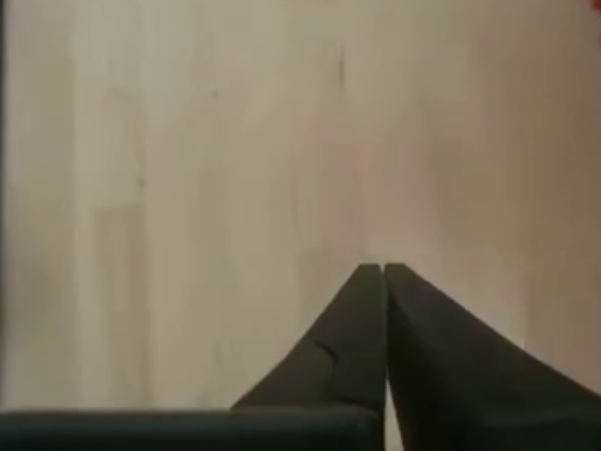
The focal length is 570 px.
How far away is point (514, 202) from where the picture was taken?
36.1cm

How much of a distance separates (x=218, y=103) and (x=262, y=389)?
33.9 cm

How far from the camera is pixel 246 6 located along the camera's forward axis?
395mm

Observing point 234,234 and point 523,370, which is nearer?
point 523,370

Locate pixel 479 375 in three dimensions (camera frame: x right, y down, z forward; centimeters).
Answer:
(2.1, 1.7, 6.5)

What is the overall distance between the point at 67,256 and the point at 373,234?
7.75 inches

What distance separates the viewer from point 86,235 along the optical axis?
372 millimetres

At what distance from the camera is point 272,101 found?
0.382 m

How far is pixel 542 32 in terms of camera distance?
1.246ft

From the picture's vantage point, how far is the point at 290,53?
0.387 meters

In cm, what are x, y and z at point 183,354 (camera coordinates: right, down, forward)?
(-7.1, 7.9, 35.5)

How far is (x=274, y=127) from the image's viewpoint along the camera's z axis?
37.9cm

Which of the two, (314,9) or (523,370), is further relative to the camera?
(314,9)

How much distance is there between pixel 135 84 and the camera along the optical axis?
0.389 meters

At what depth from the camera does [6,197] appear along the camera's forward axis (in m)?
0.380

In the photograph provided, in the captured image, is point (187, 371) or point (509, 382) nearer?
point (509, 382)

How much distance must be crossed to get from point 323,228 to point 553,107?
17.6cm

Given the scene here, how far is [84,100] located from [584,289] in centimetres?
35.2

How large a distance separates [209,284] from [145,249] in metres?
0.048

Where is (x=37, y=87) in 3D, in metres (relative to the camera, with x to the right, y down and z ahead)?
(-0.180, -0.095, 0.393)
